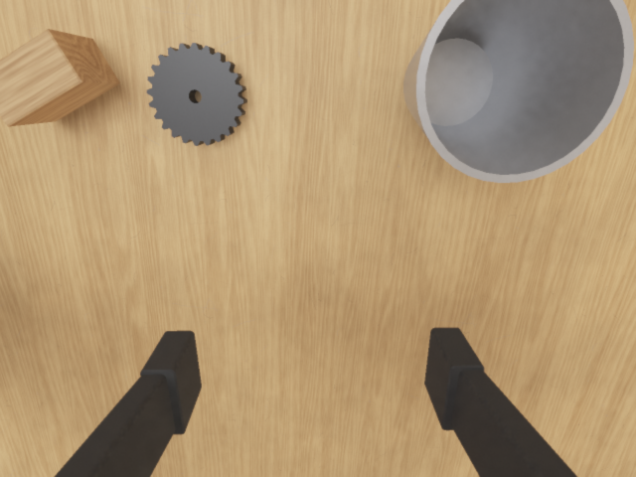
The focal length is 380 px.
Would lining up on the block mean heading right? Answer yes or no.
no
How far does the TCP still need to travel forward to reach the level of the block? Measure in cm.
7.8 cm more.
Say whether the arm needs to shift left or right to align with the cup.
For the cup, it's right.
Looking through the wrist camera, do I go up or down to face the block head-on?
Direction: up.
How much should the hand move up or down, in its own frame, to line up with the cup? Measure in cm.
9.8 cm up.
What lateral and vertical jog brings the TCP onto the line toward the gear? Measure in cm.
Move 6.8 cm to the left and 9.7 cm up to align with the gear.
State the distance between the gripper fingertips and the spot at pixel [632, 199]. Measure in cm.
Looks like 21.9 cm.
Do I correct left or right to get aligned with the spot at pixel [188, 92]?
The spot at pixel [188, 92]? left.
